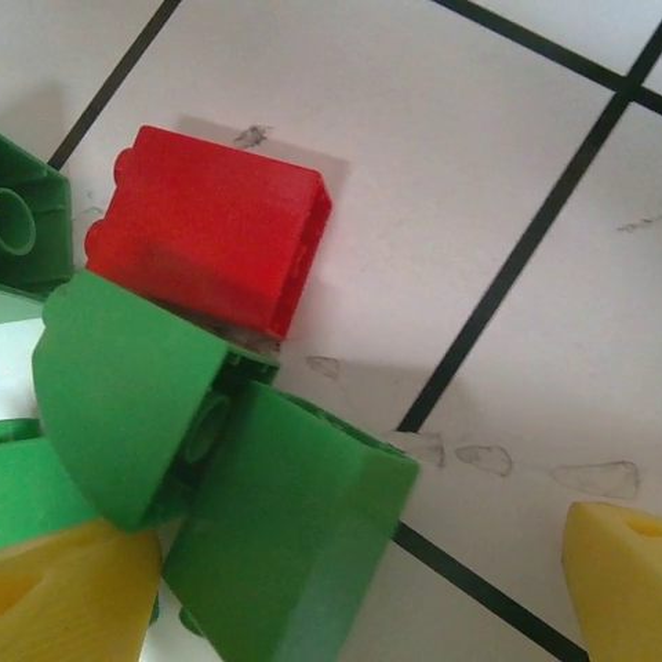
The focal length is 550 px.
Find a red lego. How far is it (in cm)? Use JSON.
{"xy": [210, 231], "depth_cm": 10.1}
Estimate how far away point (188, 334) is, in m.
0.082
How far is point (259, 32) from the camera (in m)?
0.123
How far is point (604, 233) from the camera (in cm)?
10.7
